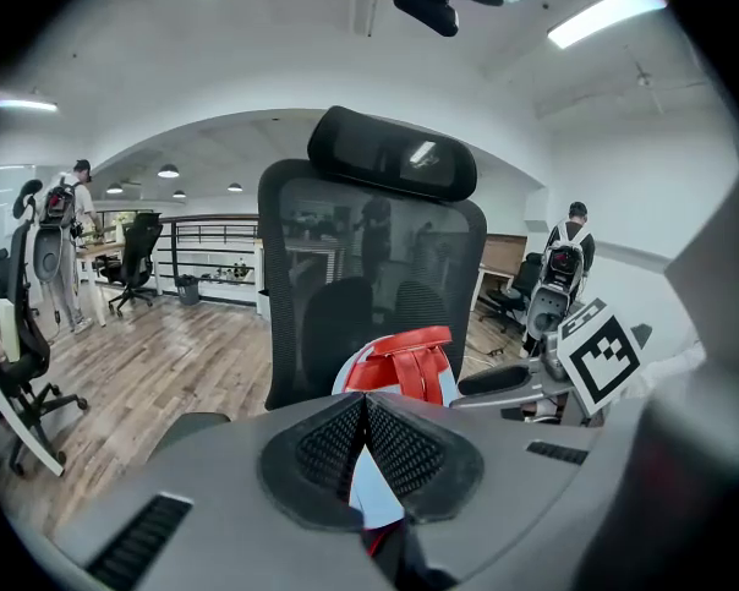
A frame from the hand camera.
(1) Camera-to-point <465, 357> range?
Solution: 152.0 centimeters
(2) How far from the camera would you say the bag seen at <395, 368> is?
Solution: 22.9 centimeters
(3) Estimate the camera's range to point <268, 195>.
Solution: 29.3 centimeters
(4) Let me know the depth of point <234, 300>.
Solution: 180.7 centimeters
(5) If I'm looking through this camera, how far away is point <487, 256>?
Solution: 328.2 centimeters
(6) is the camera less than 20 centimeters away from point <362, 236>
Solution: no
(7) what's the real distance the bag seen at <395, 368> to point <234, 300>
Solution: 221.6 centimeters
